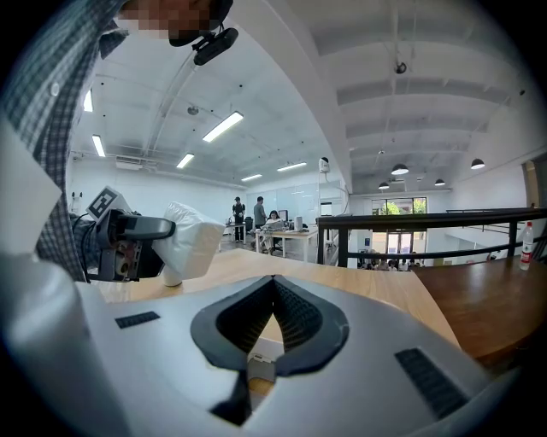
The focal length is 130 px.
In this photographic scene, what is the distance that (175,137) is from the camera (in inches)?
124.06

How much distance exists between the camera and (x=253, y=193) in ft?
20.284

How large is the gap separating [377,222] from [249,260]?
803 millimetres

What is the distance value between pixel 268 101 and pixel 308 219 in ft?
13.761

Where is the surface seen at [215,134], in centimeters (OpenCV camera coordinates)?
(-120.7, -167.1, 228.7)

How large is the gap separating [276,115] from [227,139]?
1855 mm

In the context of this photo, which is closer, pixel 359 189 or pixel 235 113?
pixel 235 113

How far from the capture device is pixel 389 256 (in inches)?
23.93

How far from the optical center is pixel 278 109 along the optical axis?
8.676 feet

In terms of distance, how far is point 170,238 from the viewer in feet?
0.529

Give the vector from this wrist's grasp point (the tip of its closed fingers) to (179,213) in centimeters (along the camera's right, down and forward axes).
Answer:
(-13.9, -5.5, 6.6)

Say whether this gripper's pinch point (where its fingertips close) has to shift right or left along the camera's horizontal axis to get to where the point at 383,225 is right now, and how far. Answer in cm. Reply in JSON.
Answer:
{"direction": "right", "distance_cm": 61.9}

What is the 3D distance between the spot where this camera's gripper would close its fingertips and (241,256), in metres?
0.854

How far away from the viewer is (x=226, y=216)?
6292 millimetres

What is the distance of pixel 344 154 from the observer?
2.731 meters

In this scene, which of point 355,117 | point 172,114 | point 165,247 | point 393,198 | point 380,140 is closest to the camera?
point 165,247

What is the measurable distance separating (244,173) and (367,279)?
6.702 metres

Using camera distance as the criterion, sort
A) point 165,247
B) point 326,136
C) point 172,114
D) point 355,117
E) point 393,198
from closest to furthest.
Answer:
point 165,247
point 326,136
point 172,114
point 355,117
point 393,198

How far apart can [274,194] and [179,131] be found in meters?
4.277

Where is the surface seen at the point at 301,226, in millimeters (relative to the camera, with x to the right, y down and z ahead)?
(427, 179, 2034)

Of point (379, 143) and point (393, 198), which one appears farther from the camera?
point (393, 198)

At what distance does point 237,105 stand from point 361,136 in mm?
3630

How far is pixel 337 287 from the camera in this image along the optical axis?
1.451 ft

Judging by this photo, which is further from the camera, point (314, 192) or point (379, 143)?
point (314, 192)

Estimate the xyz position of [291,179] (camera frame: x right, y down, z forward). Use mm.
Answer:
(766, -1573, 5557)

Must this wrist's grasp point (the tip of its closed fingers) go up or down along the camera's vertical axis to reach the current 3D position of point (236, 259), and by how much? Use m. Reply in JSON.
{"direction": "down", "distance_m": 0.242}

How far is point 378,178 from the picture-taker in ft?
16.511
